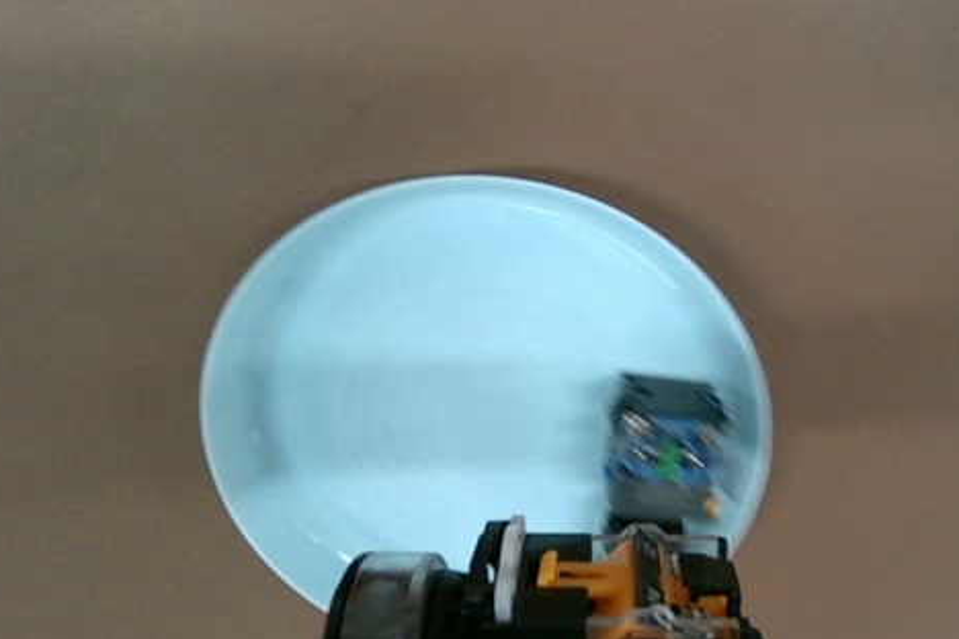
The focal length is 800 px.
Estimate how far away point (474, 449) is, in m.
0.279
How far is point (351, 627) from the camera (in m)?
0.119
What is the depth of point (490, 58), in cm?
22.6
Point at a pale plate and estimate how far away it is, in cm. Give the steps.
Position in the image: (417, 359)
Edges: (202, 418), (748, 338)
Size in pixels = sqrt((748 - 202)^2 + (418 - 338)^2) = 552 px
Actual size: about 17.7 cm
Depth = focal length * actual size / size in pixels = 800 * 17.7 / 552 = 25.7 cm
